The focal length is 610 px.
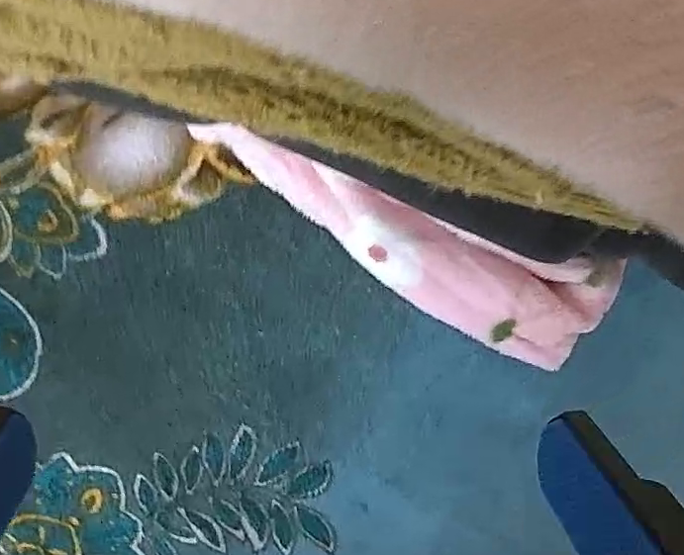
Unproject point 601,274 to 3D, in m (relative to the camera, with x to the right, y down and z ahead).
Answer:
(0.091, 0.000, 0.200)

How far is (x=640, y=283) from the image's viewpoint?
279 mm

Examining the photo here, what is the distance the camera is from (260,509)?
0.254 metres

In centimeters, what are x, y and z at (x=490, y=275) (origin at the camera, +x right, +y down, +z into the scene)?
(4.9, 0.0, 19.8)

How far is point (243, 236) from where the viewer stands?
270 millimetres

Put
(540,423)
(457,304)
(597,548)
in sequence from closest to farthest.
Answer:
(597,548) < (457,304) < (540,423)

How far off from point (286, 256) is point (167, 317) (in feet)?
0.194

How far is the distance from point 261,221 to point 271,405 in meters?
0.082

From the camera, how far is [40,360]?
0.829 feet

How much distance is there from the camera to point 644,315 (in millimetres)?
279

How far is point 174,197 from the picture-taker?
269 millimetres

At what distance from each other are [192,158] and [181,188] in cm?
1.5

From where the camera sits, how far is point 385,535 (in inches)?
10.13

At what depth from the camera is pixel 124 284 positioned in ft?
0.855

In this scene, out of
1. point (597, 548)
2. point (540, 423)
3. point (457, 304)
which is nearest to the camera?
point (597, 548)

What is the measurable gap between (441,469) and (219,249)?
5.53 inches

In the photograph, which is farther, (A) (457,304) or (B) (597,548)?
(A) (457,304)

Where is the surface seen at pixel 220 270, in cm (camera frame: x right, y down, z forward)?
(-5.4, -0.3, 26.7)

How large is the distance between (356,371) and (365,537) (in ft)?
0.250

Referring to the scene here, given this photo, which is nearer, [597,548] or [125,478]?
[597,548]

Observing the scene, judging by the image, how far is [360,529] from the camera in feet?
0.842

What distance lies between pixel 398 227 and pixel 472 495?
139 millimetres

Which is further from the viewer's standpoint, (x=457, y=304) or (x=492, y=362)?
(x=492, y=362)
